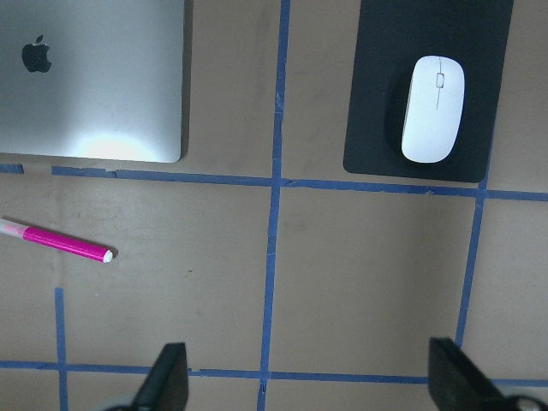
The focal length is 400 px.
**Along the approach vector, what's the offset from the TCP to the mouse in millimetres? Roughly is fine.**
269 millimetres

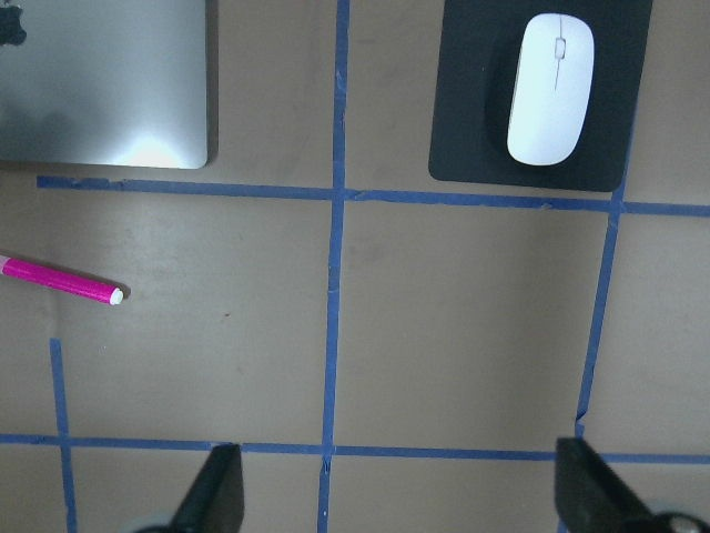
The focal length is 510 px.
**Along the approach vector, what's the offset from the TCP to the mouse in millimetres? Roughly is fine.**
249 millimetres

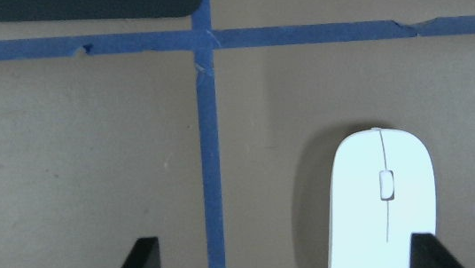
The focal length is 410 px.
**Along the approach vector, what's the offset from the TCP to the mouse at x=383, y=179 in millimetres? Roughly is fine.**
54 millimetres

